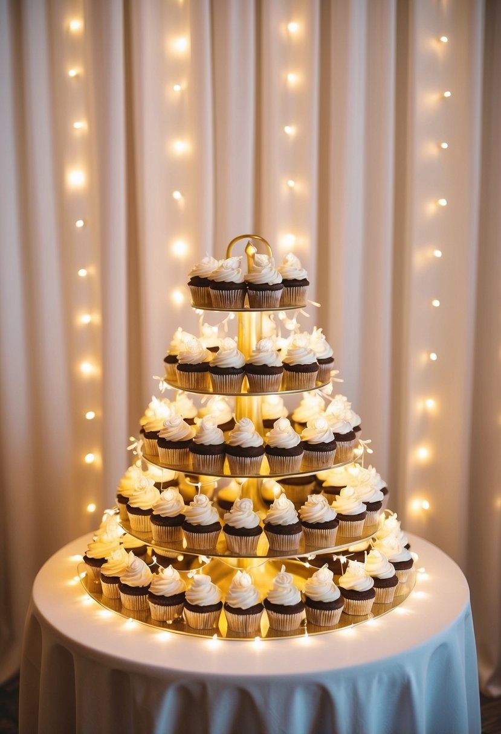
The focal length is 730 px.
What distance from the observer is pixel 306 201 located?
2895mm

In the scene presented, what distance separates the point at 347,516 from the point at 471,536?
122 centimetres

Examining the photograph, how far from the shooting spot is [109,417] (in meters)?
2.86

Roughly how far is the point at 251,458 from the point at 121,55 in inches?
64.2

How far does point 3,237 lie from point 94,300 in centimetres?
42

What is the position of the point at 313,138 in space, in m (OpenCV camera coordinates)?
(0.25, -0.90, 2.84)

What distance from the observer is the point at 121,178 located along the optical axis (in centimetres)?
276

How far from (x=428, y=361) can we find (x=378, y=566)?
3.79 ft

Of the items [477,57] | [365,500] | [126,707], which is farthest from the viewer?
[477,57]

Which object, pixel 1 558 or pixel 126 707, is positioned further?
pixel 1 558

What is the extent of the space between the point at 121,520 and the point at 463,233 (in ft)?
5.66

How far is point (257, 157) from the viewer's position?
2.96 metres

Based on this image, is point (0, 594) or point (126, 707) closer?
point (126, 707)

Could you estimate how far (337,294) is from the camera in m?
2.93

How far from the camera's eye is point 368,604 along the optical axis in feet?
6.70

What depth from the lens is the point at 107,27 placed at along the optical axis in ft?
8.72

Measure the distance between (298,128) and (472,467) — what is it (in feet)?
5.19

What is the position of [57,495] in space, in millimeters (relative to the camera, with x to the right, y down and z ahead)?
(-795, 531, 2988)

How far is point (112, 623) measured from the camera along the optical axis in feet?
6.57

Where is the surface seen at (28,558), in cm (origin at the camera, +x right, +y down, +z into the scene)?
(-92, 79, 299)

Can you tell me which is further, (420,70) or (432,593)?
(420,70)

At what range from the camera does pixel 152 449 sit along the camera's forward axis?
225 centimetres

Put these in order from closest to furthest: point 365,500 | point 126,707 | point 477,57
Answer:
point 126,707 < point 365,500 < point 477,57
